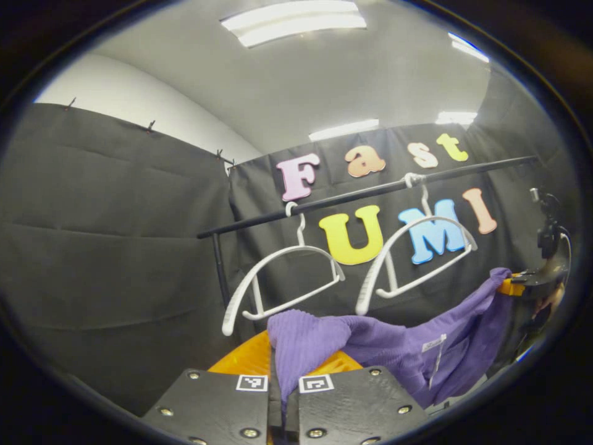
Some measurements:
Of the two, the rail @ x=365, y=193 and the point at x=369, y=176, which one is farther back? the point at x=369, y=176
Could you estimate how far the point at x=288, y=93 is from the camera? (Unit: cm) about 204.1 centimeters
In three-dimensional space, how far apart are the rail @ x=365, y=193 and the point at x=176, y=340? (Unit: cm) about 112.4 centimeters
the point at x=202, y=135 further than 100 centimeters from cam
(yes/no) yes
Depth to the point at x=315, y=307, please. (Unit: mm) about 1099 millimeters
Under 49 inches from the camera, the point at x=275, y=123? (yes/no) no
